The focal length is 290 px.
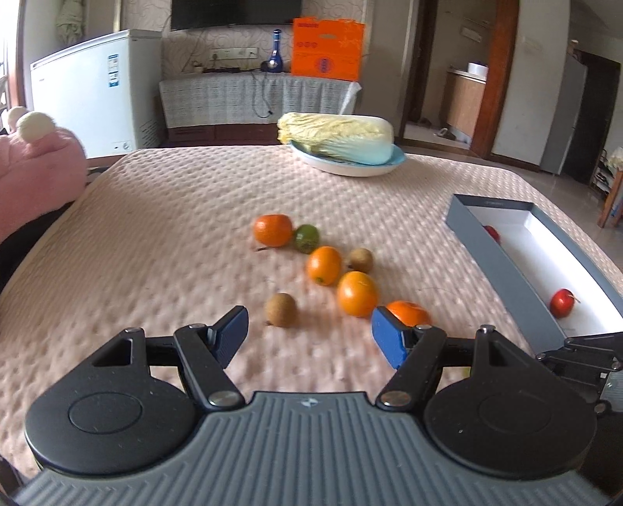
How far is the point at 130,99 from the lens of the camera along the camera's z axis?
1.24 m

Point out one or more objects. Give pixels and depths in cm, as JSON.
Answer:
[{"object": "brown fruit", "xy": [280, 310], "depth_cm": 20.5}, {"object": "pink quilted desk", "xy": [156, 234], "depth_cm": 28.8}]

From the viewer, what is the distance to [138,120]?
1.39 metres

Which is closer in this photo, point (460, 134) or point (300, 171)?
point (300, 171)

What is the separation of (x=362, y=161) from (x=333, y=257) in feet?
0.89

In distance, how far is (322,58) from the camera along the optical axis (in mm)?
1439

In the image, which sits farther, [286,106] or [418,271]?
[286,106]

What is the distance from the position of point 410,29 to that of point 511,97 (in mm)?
1173

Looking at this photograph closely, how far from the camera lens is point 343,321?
222 mm

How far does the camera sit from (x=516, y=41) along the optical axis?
1585 mm

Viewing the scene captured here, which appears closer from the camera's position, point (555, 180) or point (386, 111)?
point (386, 111)

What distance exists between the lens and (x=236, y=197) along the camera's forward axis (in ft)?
1.20

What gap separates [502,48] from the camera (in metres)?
1.71

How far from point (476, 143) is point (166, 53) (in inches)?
110.93

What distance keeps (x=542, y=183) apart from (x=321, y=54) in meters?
2.44

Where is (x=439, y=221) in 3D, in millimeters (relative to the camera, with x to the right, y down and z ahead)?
(173, -30, 361)

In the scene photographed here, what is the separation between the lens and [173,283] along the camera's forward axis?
0.772 feet

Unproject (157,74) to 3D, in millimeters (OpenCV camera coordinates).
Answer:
(-1032, -1148, 1520)
